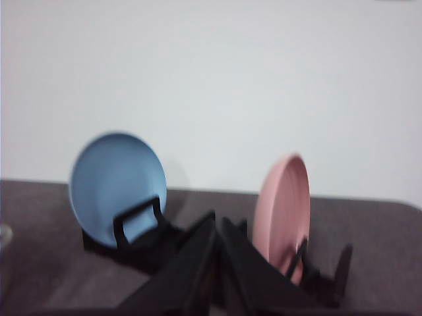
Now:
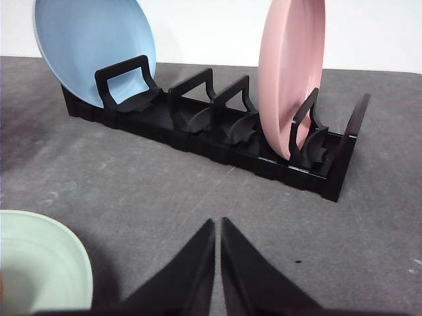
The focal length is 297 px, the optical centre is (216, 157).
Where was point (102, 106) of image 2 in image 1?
[116, 248]
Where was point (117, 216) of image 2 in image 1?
out of view
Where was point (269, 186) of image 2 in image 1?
out of view
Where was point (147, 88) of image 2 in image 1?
[156, 224]
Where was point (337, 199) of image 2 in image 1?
out of view
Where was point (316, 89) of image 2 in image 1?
[305, 238]
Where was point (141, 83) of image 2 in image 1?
[151, 218]
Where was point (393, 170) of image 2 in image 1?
out of view
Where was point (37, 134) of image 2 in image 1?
[54, 272]
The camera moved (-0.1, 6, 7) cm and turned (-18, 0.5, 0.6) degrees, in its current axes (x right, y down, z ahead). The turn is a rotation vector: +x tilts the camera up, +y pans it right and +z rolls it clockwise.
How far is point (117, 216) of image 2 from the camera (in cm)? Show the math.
Same point in image 1: out of view, so can't triangulate
Estimated depth ≈ 28.8 cm
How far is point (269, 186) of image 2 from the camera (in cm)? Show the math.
Same point in image 1: out of view, so can't triangulate
Estimated depth ≈ 33.2 cm
